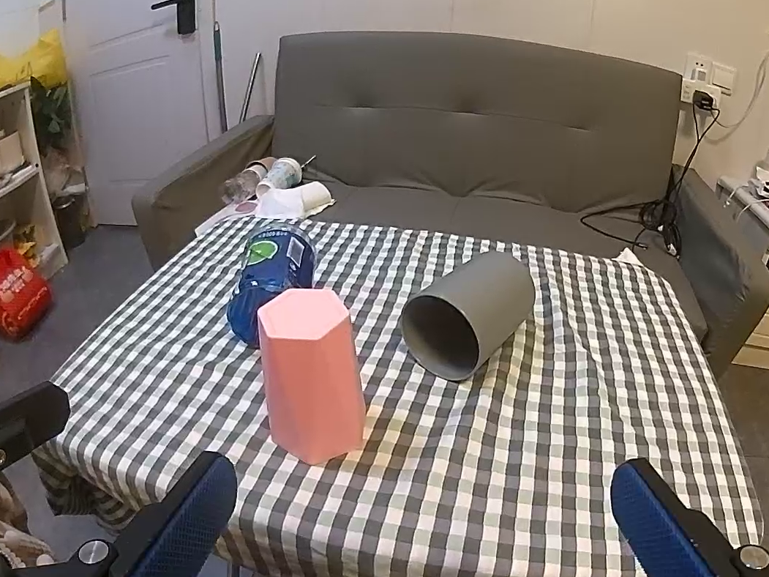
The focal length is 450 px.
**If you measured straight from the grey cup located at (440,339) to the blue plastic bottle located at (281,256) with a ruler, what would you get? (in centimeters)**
14.6

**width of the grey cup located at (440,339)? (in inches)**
2.6

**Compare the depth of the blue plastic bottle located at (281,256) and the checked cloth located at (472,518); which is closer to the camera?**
checked cloth

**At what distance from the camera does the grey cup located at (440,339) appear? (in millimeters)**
362

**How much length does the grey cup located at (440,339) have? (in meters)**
0.114

